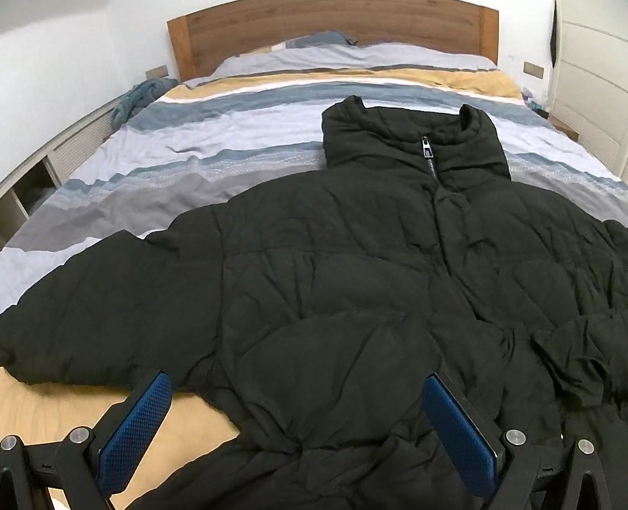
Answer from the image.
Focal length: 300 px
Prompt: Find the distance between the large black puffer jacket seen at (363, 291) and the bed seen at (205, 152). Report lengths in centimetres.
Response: Around 51.6 centimetres

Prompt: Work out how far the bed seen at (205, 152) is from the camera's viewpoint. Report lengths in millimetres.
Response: Around 584 millimetres

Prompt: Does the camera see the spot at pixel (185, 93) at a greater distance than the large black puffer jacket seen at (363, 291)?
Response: Yep

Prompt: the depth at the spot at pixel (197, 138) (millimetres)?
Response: Around 663 millimetres

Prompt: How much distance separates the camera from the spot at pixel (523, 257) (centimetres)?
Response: Around 26.2 centimetres

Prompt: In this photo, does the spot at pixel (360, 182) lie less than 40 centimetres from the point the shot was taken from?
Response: Yep

